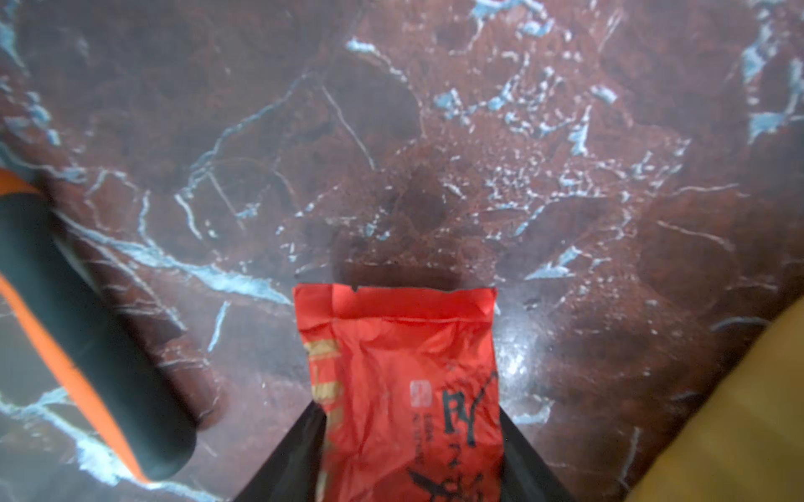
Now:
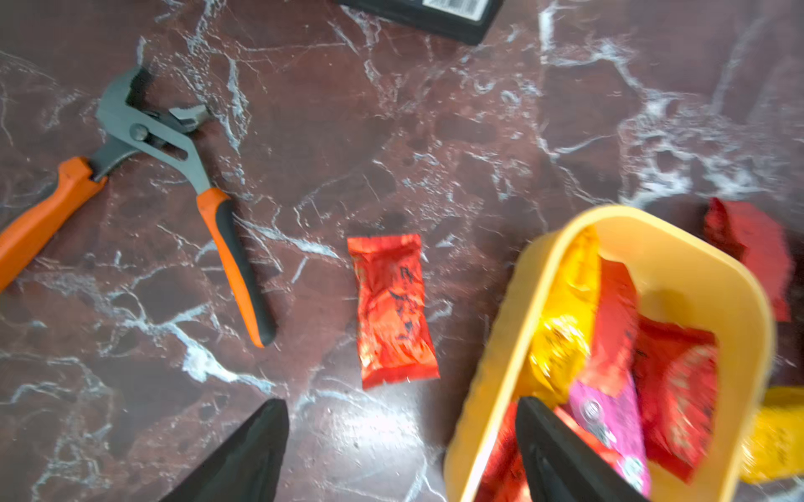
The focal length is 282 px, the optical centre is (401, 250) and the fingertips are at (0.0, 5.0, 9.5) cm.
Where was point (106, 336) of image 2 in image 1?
out of view
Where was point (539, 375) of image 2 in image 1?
out of view
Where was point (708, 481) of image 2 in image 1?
out of view
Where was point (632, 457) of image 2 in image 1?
out of view
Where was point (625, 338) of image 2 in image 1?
out of view
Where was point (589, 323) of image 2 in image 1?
out of view
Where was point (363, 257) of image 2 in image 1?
[336, 337]
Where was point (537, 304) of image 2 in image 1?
out of view
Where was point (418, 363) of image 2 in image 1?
out of view
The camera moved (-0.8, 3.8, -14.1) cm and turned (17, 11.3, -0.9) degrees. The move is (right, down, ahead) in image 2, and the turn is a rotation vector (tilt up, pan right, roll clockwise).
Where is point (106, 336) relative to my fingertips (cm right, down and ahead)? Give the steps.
In image 1: out of view, so can't triangulate
Depth ≈ 20.1 cm
Right of the camera ≈ -21.1 cm
Down from the camera ≈ 5.8 cm
Offset = (right, down, depth) − fingertips = (-21.1, 5.8, 20.1) − (0.0, 5.0, 9.5) = (-21.1, 0.8, 10.6) cm
Would the fingertips close on that exact spot? no
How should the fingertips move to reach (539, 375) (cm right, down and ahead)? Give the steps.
In image 1: out of view, so can't triangulate
Depth ≈ 15.9 cm
Right of the camera ≈ 7.8 cm
Down from the camera ≈ 6.7 cm
Offset = (right, down, depth) − fingertips = (7.8, 6.7, 15.9) − (0.0, 5.0, 9.5) = (7.8, 1.7, 6.4) cm
Would the fingertips close on that exact spot? no
